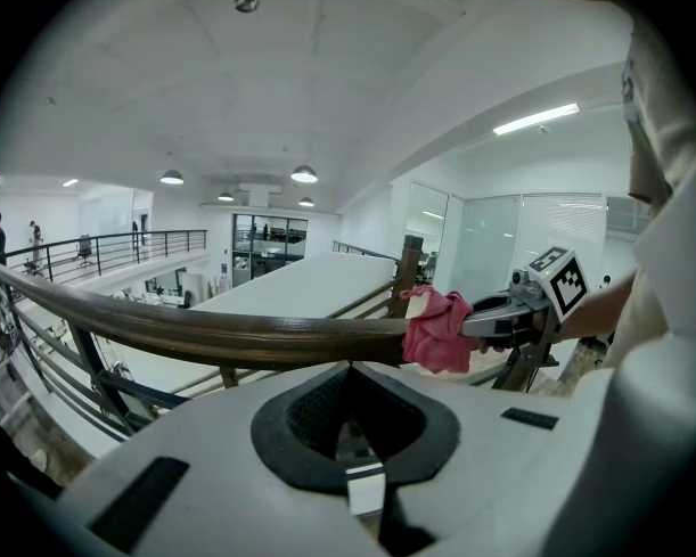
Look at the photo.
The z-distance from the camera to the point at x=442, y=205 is 3.16 m.
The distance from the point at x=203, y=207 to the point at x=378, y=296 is 8.48 m.
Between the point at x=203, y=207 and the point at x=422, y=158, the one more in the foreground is the point at x=422, y=158.
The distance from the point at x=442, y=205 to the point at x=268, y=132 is 4.39 m.
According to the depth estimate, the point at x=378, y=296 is 2.04 m from the camera.
